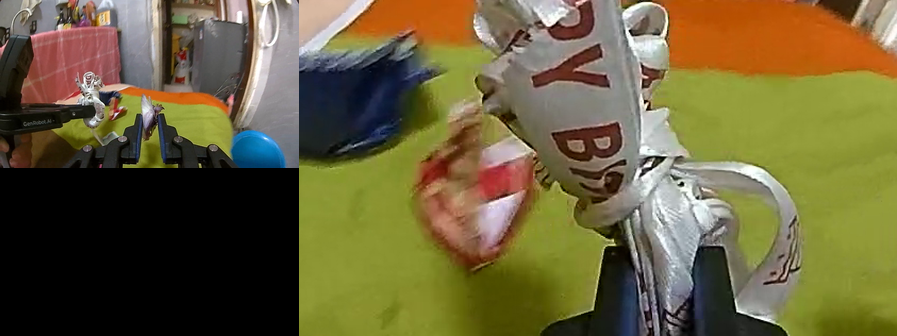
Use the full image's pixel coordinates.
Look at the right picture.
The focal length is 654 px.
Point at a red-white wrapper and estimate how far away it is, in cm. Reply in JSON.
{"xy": [476, 207], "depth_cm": 20.5}
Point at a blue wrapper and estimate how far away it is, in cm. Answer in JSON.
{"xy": [300, 96], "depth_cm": 19.4}
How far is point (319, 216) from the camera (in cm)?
19.2
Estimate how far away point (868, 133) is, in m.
0.302
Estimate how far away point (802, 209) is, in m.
0.255
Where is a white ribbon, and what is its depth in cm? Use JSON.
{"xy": [583, 96], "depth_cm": 10.2}
